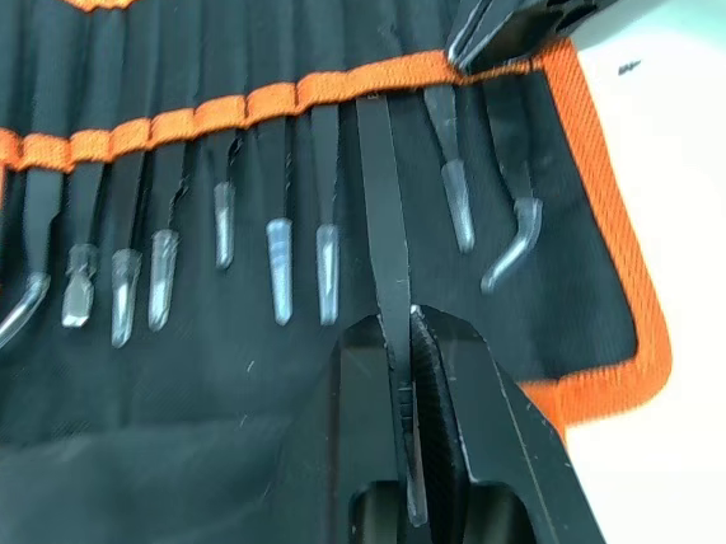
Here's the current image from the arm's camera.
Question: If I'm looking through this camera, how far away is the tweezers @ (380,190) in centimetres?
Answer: 12.6

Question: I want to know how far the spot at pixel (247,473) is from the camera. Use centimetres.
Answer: 10.5

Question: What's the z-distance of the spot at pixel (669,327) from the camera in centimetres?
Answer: 10.7

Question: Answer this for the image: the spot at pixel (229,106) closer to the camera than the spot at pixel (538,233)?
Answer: no

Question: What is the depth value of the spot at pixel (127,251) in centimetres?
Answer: 13.4

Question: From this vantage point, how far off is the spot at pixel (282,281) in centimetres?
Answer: 12.4

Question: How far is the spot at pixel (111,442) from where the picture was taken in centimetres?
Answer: 11.6

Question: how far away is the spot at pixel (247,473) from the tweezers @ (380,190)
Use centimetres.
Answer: 7.3

